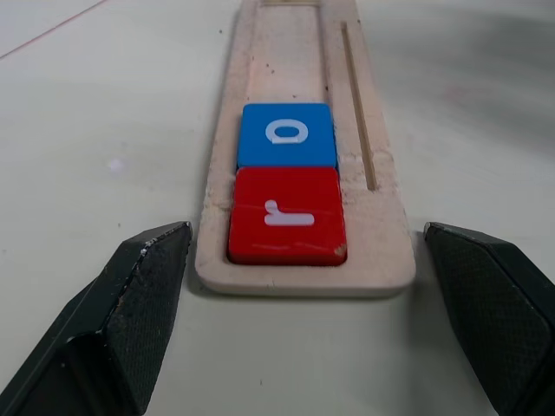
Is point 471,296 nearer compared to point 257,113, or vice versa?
point 471,296

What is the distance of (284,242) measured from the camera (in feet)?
0.29

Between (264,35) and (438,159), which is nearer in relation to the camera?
(438,159)

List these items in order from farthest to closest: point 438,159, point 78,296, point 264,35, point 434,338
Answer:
point 264,35 > point 438,159 > point 434,338 > point 78,296

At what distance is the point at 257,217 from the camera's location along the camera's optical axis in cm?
9.3

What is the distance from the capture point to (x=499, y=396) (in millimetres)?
69

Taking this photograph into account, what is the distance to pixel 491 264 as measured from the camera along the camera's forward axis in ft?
0.23

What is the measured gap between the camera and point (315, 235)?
0.09 m

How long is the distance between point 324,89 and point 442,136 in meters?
0.05

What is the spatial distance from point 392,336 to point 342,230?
1.15 inches

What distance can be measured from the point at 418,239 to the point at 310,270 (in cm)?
3.6

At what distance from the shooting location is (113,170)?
11.8 centimetres

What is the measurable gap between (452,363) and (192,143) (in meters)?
0.10

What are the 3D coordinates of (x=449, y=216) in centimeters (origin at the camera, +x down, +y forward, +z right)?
(0.2, 10.4, 5.3)

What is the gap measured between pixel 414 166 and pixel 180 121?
8.7 cm

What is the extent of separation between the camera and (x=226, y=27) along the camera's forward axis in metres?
0.17

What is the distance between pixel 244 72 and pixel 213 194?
0.07 metres

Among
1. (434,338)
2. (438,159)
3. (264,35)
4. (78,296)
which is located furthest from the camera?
(264,35)

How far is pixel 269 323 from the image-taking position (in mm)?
87

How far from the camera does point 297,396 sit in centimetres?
7.7

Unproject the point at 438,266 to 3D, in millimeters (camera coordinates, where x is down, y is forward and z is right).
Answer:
(16, 93, 44)

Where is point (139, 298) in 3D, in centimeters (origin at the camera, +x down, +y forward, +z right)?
(1.8, 7.0, -2.8)

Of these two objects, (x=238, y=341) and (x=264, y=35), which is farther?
(x=264, y=35)
